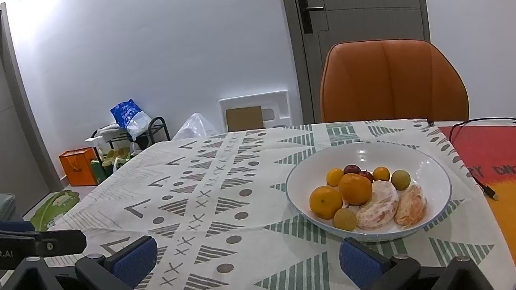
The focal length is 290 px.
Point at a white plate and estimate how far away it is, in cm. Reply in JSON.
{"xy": [424, 169], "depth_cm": 33.2}
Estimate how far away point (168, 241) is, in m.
0.363
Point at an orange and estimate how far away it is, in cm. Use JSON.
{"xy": [324, 200], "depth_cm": 31.1}
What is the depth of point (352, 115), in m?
0.761
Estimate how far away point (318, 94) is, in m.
1.751
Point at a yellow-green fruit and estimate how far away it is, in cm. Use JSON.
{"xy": [345, 221], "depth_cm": 29.1}
